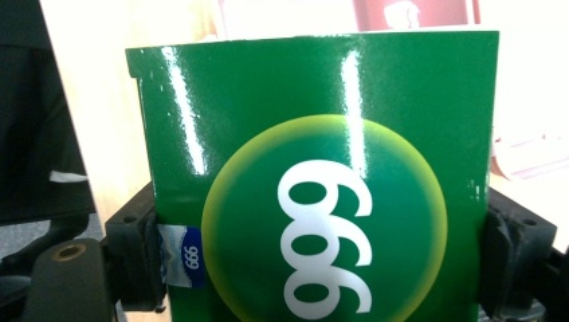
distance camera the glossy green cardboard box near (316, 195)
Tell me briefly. I'd say 6.6cm.
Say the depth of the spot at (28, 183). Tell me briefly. About 38.1cm.
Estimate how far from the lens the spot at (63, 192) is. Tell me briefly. Roughly 42.4cm from the viewpoint.
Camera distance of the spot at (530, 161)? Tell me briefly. Depth: 22.2cm.
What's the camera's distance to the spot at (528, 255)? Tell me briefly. Its depth is about 6.3cm.
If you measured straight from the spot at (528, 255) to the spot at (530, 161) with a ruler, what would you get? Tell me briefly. It's about 21.0cm.
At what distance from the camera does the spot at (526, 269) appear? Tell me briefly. 6.4cm from the camera.
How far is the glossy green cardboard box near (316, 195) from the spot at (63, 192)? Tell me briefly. Around 48.9cm, point to point.
